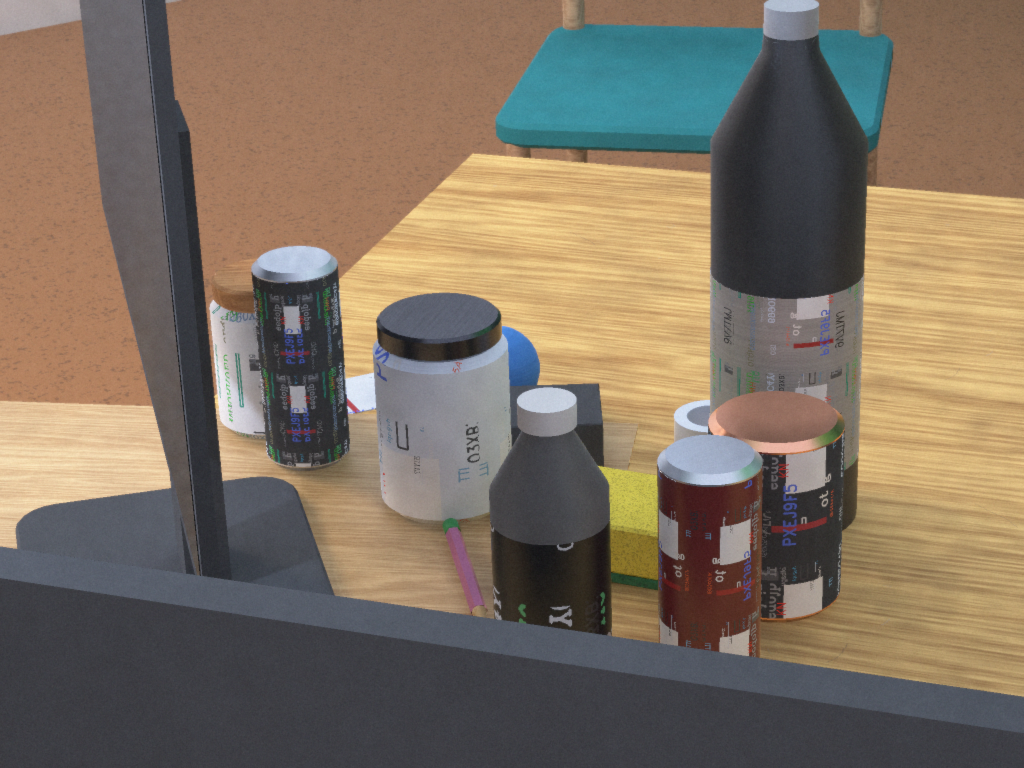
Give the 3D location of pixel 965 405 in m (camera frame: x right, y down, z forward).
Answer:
(0.297, 0.014, 1.536)

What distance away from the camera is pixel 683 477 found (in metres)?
1.166

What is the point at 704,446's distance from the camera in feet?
3.907

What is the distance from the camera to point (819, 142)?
1279mm

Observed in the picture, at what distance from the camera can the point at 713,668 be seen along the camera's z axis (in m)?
0.728

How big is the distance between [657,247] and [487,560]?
51.1cm

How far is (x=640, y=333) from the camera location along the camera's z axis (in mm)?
1661

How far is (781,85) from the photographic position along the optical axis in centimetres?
128.0

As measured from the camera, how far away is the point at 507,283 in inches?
69.07

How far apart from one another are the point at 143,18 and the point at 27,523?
0.539 meters

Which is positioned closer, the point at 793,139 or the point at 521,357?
the point at 793,139

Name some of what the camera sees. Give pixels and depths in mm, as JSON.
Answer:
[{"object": "can", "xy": [794, 496], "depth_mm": 1255}, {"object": "jar", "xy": [441, 405], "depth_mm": 1365}]

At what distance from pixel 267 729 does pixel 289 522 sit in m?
0.611

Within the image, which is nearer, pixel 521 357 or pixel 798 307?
pixel 798 307

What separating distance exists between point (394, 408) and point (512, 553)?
21.8cm

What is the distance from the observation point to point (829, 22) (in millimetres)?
4658

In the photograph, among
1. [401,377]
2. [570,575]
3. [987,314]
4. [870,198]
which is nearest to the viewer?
[570,575]

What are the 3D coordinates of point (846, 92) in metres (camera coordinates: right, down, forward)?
(0.392, -0.341, 2.749)
